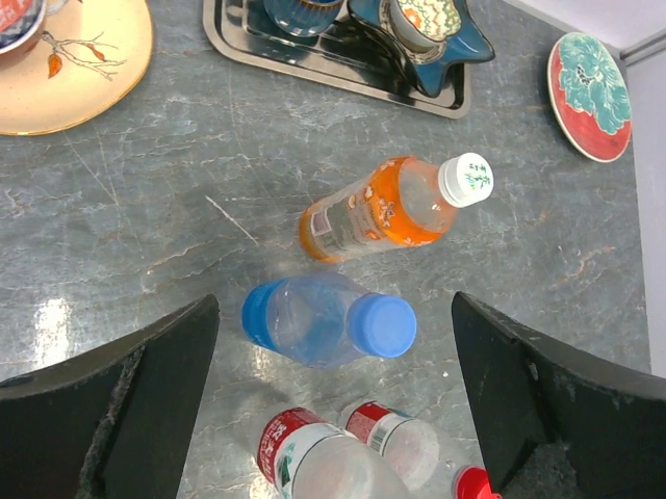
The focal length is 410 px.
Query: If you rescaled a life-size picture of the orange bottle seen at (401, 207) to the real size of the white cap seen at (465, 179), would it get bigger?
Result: No.
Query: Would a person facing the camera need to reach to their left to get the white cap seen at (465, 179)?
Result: Yes.
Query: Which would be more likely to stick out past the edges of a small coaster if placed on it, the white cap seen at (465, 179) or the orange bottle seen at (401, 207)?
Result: The orange bottle.
